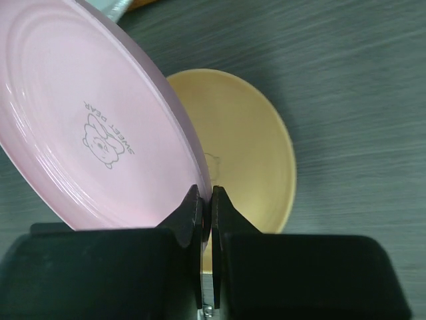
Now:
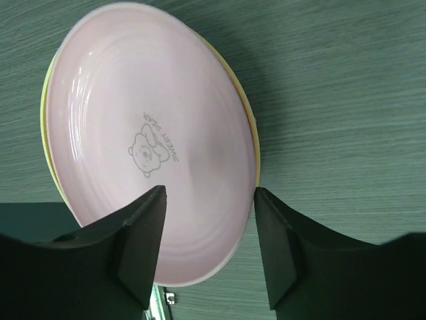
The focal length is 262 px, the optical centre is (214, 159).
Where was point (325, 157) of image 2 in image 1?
[340, 176]
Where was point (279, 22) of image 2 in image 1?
[297, 76]
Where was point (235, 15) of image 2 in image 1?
[265, 72]
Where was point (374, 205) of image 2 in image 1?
[385, 217]
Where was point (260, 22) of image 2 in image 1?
[283, 77]
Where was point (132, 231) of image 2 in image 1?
on the gripper
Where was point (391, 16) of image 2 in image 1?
[380, 70]
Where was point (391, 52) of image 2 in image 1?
[384, 94]
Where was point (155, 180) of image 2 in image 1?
moved
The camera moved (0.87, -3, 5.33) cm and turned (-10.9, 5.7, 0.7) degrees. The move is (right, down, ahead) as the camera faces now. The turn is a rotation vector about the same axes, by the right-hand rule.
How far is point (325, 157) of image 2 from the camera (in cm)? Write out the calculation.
Match in image 1: (340, 176)
Lens distortion: small
Without the rotation = (340, 176) rotated by (10.9, -5.7, -0.7) degrees = (310, 125)
Parallax in y = 125 - 157 = -32 px
Pixels from centre = 125 - 159 = -34 px
Depth = (focal length * move down - pixels from centre * move ahead) / parallax = (262 * (-3) - (-34) * 5.33) / (-32) = (-786 - (-181.22)) / (-32) = -604.78 / (-32) = 18.9 cm
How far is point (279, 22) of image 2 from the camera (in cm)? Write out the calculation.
Match in image 1: (297, 76)
Lens distortion: small
Without the rotation = (297, 76) rotated by (10.9, -5.7, -0.7) degrees = (273, 19)
Parallax in x = 273 - 279 = -6 px, too small to triangulate
Depth by eye: about 17.6 cm
